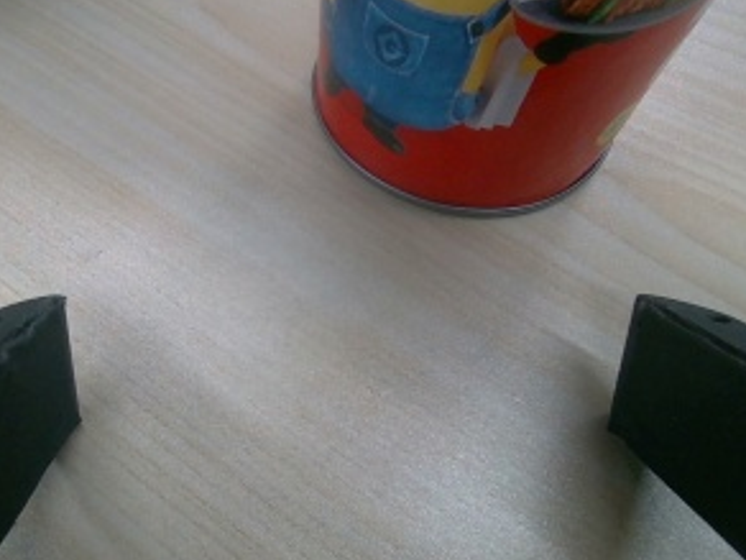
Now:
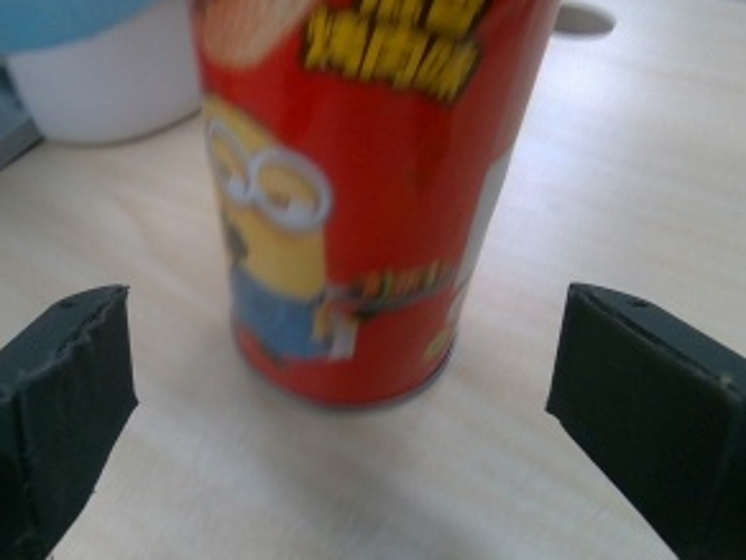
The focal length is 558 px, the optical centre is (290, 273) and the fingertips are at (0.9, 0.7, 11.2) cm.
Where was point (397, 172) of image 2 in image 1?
out of view
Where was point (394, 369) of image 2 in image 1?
[557, 153]
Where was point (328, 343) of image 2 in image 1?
[482, 101]
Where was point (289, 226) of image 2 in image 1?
out of view
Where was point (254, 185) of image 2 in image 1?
out of view
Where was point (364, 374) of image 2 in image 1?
[513, 158]
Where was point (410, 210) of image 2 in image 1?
out of view
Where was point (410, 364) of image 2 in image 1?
[578, 147]
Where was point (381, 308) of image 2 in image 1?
[594, 32]
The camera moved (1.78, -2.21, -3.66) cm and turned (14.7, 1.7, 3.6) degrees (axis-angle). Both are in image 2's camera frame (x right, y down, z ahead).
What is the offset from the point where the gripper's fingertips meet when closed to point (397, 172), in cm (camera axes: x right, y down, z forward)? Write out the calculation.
Match in image 1: out of view, so can't triangulate
Estimated depth ≈ 9.6 cm
Right of the camera = (x − centre x) × depth ÷ focal length = (397 − 290) × 9.6 ÷ 558 = 1.8 cm
Down from the camera = (y − centre y) × depth ÷ focal length = (172 − 273) × 9.6 ÷ 558 = -1.7 cm
Offset = (right, down, depth) − fingertips = (1.8, -1.7, 9.6) − (0.9, 0.7, 11.2) = (0.9, -2.4, -1.6) cm
Between the fingers? no
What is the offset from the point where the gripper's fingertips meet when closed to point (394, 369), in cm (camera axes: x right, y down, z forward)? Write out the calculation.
Match in image 1: (557, 153)
Lens distortion: small
Corrected for the turn = (557, 153) rotated by (-14.7, -1.7, -3.6) degrees = (527, 283)
Disparity in x = 527 − 394 = 133 px
Pixels from centre = 527 − 290 = 237 px
Depth = (focal length × move right − pixels from centre × move ahead) ÷ disparity = (558 × 1.78 − 237 × (-3.66)) ÷ 133 = (993.24 − (-867.42)) ÷ 133 = 1860.66 ÷ 133 = 14.0 cm
Right of the camera = (x − centre x) × depth ÷ focal length = (394 − 290) × 14.0 ÷ 558 = 2.6 cm
Down from the camera = (y − centre y) × depth ÷ focal length = (369 − 273) × 14.0 ÷ 558 = 2.4 cm
Offset = (right, down, depth) − fingertips = (2.6, 2.4, 14.0) − (0.9, 0.7, 11.2) = (1.7, 1.7, 2.8) cm
Between the fingers? no
